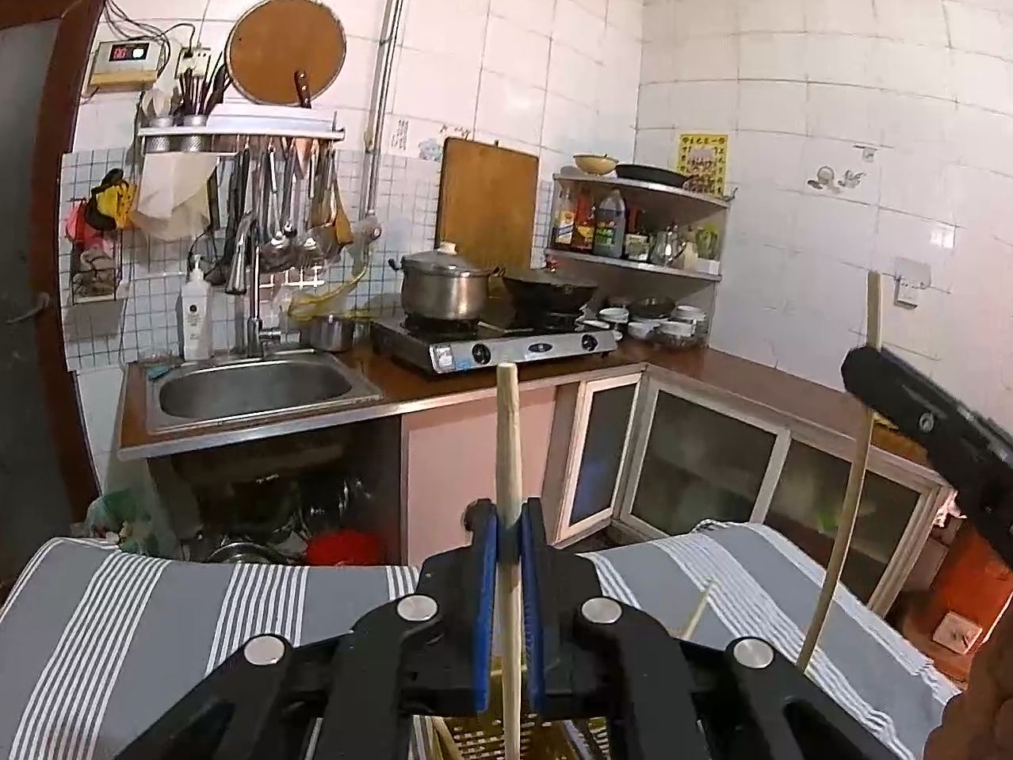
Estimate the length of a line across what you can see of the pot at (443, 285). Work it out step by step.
Physical span ~ 25.2 cm
Edge pixels: (401, 299), (491, 271)
Span in the image = sqrt((491 - 401)**2 + (299 - 271)**2) = 94 px
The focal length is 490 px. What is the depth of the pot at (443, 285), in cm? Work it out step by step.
Depth = focal length * physical span / span in the image = 490 * 25.2 / 94 = 131.4 cm
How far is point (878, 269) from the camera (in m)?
1.373
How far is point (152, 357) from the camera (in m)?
1.100
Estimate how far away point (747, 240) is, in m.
1.782
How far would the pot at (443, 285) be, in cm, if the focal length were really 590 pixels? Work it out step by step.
Depth = focal length * physical span / span in the image = 590 * 25.2 / 94 = 158.2 cm
